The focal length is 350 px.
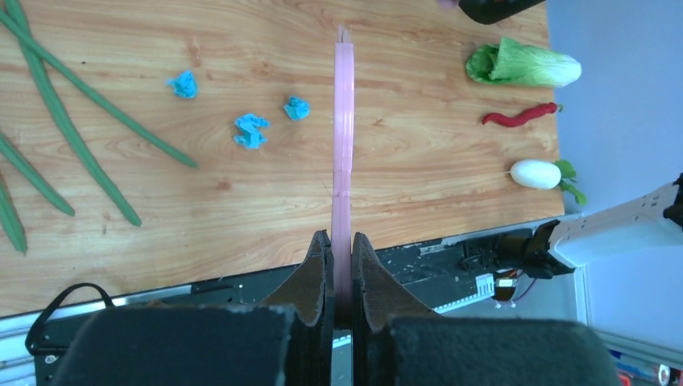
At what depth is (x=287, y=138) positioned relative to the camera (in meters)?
0.492

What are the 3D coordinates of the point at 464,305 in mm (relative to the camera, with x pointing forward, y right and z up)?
(638, 214, -201)

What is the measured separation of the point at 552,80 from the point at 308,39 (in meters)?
0.519

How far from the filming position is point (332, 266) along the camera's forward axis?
0.340 ft

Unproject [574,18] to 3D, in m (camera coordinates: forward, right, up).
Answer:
(0.817, 0.539, 0.422)

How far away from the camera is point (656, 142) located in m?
0.701

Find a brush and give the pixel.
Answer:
(343, 121)

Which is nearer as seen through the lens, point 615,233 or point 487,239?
point 615,233

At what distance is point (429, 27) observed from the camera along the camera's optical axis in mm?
631

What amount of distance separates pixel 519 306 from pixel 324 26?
2.152 ft

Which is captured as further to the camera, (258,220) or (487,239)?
(487,239)

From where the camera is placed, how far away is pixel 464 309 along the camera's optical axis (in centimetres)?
63.9

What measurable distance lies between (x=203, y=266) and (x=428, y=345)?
0.448 meters

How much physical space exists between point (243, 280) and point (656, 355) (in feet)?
2.844

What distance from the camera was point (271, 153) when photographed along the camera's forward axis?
18.89 inches

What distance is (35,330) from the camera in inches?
13.65

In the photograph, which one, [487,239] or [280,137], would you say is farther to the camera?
[487,239]

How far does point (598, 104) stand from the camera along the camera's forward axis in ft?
2.586
